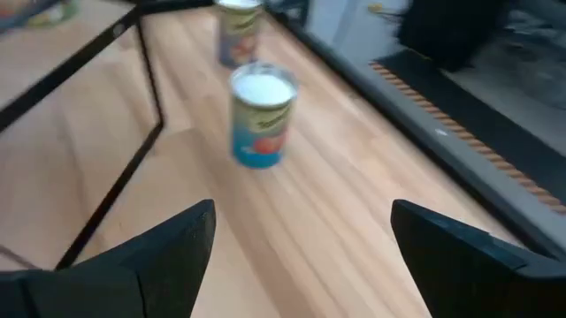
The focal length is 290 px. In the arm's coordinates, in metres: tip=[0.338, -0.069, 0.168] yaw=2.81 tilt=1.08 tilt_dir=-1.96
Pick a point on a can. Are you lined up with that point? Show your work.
Can: at (263, 84)
Where the gripper would land if lowered vertically: below the picture
Error right in the picture ≈ -0.018 m
Error up in the picture ≈ 0.191 m
Picture right, in the arm's axes = (cos(yaw), sin(yaw)) = (cos(2.81), sin(2.81)) = (-0.946, 0.326)
Picture up, in the arm's axes = (-sin(yaw), cos(yaw)) = (-0.326, -0.946)
Move = error right · picture right + error up · picture up = -0.018 · (-0.946, 0.326) + 0.191 · (-0.326, -0.946) = (-0.045, -0.187) m
New position = tip + move = (0.338, -0.069) + (-0.045, -0.187) = (0.293, -0.256) m
Length of the move = √((-0.045)² + (-0.187)²) = 0.192 m
Lined up (within 0.02 m)? 0.192 ≥ 0.02, so no
